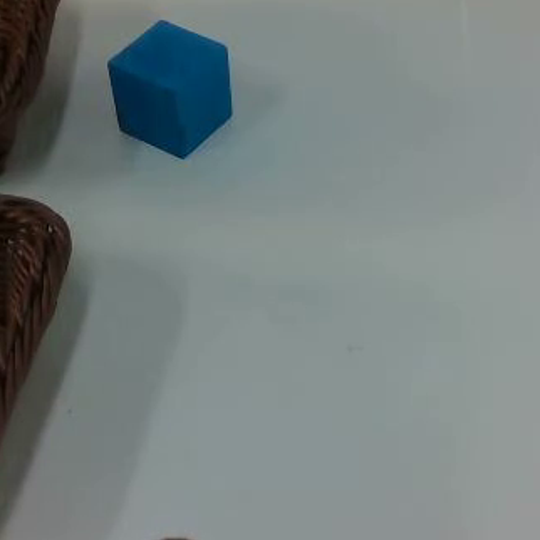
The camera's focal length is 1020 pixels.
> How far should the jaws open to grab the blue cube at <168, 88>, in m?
0.076 m
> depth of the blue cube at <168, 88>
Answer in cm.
55.3 cm
